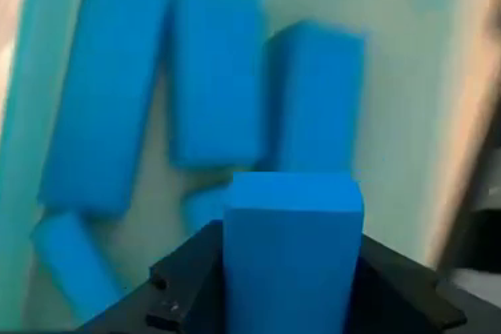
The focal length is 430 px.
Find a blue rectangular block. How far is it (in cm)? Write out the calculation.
Position in the image: (317, 53)
Edge pixels: (271, 95), (358, 99)
Apparent size = √((358 − 271)² + (99 − 95)²) = 87 px
Physical size ≈ 3.5 cm
Depth = focal length × physical size / apparent size = 430 × 3.5 / 87 = 17.3 cm
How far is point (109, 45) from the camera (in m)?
0.145
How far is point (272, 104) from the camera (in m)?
0.170
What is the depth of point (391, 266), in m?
0.079
